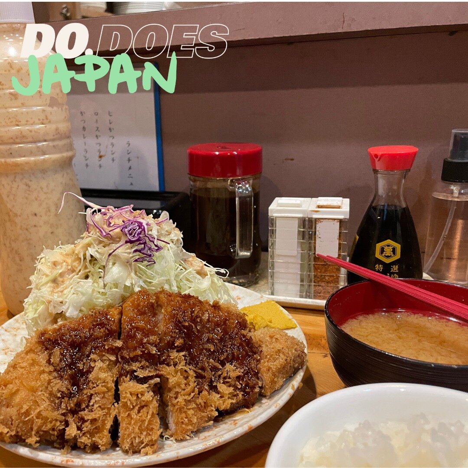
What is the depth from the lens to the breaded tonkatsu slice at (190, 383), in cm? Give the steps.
Opposite edges: (147, 290), (147, 453)
Physical size parallel to the image plane ≈ 10.6 cm
Size in the image = 453 - 290 = 163 px
Focal length ≈ 520 px
Distance = focal length · physical size / size in the image = 520 · 10.6 / 163 = 33.8 cm
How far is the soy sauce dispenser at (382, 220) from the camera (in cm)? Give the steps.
Opposite edges: (389, 145), (389, 277)
Physical size parallel to the image plane ≈ 12.2 cm
Size in the image = 277 - 145 = 132 px
Distance = focal length · physical size / size in the image = 520 · 12.2 / 132 = 48.1 cm
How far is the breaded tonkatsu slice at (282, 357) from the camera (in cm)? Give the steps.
Opposite edges: (267, 327), (267, 396)
Physical size parallel to the image plane ≈ 4.7 cm
Size in the image = 396 - 327 = 69 px
Distance = focal length · physical size / size in the image = 520 · 4.7 / 69 = 35.4 cm
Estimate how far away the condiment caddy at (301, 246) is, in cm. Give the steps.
Opposite edges: (322, 197), (322, 310)
Physical size parallel to the image plane ≈ 10.8 cm
Size in the image = 310 - 197 = 113 px
Distance = focal length · physical size / size in the image = 520 · 10.8 / 113 = 49.7 cm
